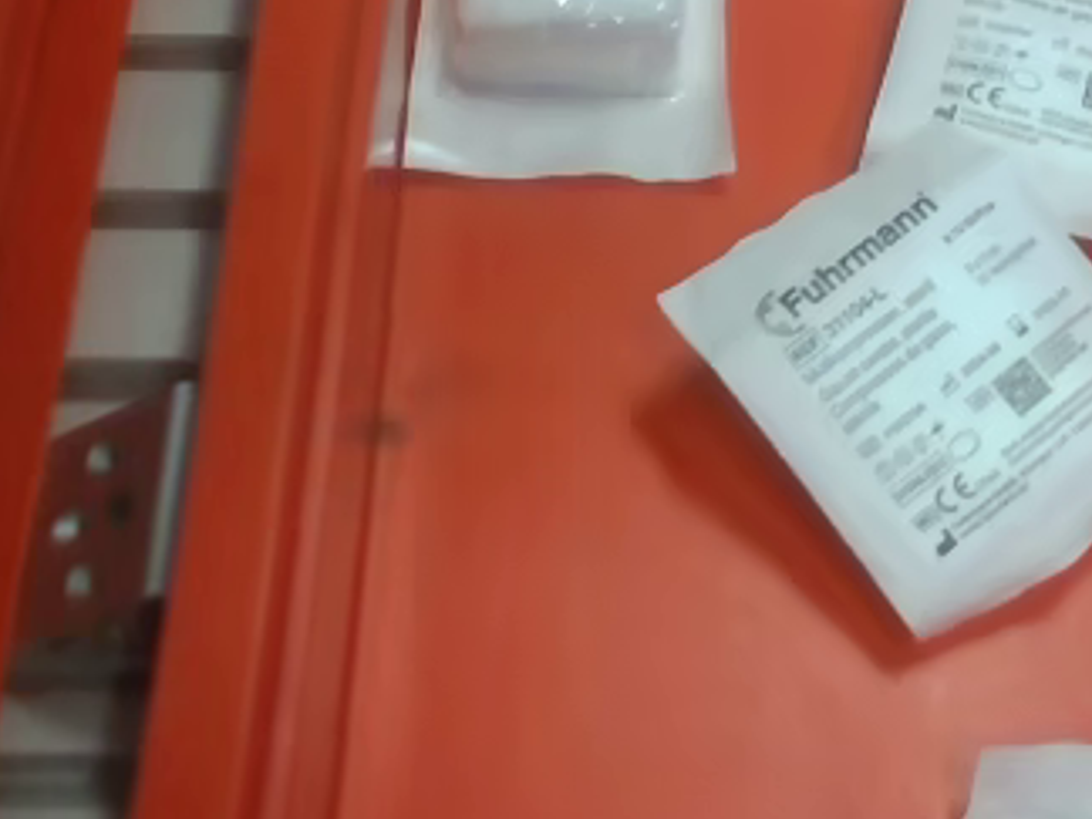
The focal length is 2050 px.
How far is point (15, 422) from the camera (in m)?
0.390
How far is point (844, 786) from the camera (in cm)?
37.9
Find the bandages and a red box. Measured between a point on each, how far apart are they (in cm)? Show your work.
Bandages: pixel (935, 385), depth ≈ 38.4 cm
Red box: pixel (567, 803), depth ≈ 37.6 cm
Difference across the image ≈ 10.2 cm
Depth difference = 38.4 - 37.6 = 0.8 cm
Total distance = √(difference across the image² + depth difference²) = √(10.2² + 0.8²) = 10.2 cm
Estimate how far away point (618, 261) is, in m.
0.430
